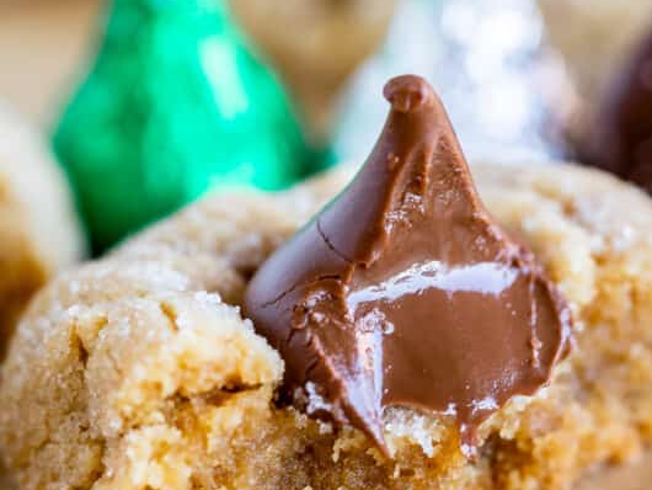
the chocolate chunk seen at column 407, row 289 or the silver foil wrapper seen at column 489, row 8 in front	chocolate chunk
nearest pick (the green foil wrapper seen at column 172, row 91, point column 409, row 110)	point column 409, row 110
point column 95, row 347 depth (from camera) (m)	0.133
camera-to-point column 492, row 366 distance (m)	0.135
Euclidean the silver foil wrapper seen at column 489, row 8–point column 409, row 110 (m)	0.047
